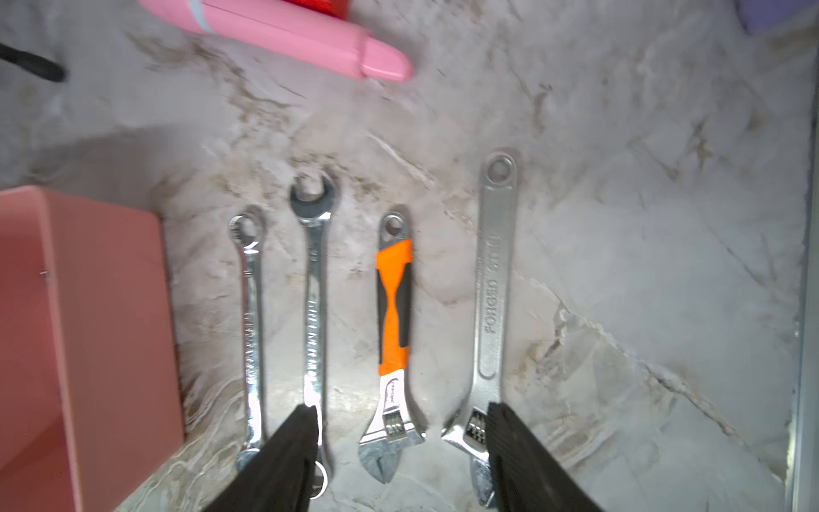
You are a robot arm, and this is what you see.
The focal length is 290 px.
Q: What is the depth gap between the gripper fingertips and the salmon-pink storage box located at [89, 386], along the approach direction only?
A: Looks like 8.1 centimetres.
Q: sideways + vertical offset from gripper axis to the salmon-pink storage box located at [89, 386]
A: The gripper should go 22.8 centimetres to the left and 8.4 centimetres down.
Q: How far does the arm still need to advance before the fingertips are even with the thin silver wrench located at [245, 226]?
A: Around 17.7 centimetres to go.
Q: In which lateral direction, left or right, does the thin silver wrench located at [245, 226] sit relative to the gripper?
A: My answer: left.
